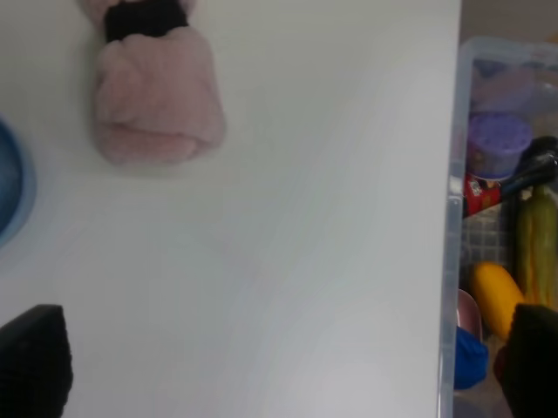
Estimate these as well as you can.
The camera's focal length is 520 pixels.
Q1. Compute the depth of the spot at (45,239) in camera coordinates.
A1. Close to 40.3 cm.

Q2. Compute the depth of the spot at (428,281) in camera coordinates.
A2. Close to 46.9 cm.

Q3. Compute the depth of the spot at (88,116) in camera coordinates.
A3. Close to 41.7 cm.

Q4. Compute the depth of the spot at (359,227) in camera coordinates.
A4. Close to 45.9 cm.

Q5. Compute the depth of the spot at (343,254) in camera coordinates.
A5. Close to 45.4 cm.

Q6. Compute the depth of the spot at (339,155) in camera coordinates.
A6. Close to 46.0 cm.

